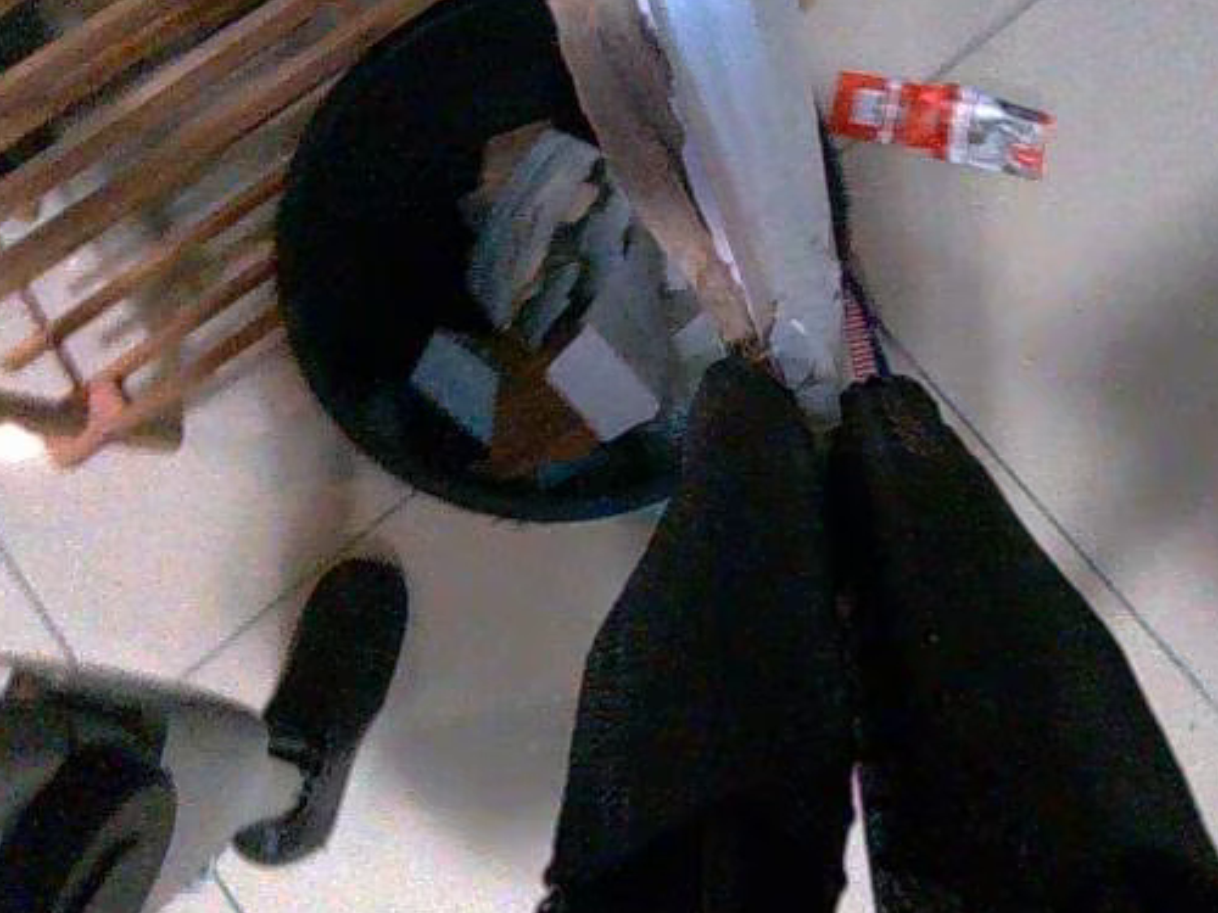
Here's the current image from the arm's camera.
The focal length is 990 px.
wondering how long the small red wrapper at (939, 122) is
Estimated 17.1 cm.
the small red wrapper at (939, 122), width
5.9 cm
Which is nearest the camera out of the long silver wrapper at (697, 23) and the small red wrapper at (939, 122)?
The long silver wrapper.
